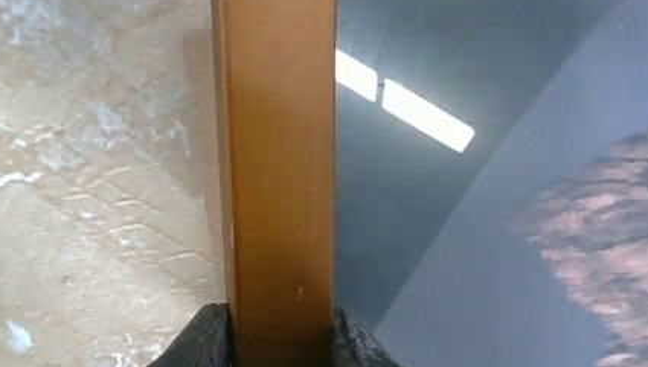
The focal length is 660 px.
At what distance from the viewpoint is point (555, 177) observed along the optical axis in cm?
19.0

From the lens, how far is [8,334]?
179 mm

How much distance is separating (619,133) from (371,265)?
0.08 meters

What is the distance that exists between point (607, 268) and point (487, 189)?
0.157 feet

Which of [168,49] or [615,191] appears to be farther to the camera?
[615,191]

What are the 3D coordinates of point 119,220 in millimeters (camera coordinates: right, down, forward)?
(-55, 10, 177)

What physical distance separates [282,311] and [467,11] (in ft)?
0.32

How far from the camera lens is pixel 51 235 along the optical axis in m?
0.17

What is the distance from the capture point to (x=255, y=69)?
10.8 cm

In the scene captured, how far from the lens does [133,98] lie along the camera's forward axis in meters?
0.17

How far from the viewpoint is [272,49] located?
108 millimetres

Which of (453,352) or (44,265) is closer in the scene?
(44,265)

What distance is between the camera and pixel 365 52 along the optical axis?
0.17 m

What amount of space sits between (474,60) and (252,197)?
0.291ft

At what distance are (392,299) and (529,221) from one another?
45 mm

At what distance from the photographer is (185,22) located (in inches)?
6.60

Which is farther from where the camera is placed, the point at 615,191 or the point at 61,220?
the point at 615,191

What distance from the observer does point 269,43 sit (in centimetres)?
10.7

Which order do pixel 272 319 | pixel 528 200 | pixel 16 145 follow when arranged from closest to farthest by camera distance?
pixel 272 319
pixel 16 145
pixel 528 200

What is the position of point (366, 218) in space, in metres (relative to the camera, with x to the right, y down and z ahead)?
(0.011, 0.010, 0.183)

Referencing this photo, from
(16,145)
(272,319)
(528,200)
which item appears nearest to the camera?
(272,319)

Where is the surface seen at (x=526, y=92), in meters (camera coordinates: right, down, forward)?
(0.054, -0.024, 0.182)

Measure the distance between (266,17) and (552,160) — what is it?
11.2 centimetres
